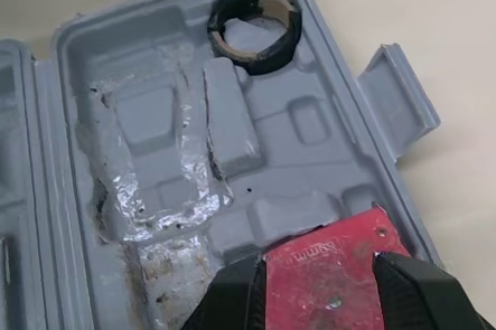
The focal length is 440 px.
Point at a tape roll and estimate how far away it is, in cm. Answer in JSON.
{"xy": [254, 63], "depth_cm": 19.4}
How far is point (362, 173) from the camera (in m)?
0.17
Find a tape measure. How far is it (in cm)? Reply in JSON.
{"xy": [331, 304], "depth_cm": 14.5}
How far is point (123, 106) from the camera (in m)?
0.20
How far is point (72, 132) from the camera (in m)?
0.19
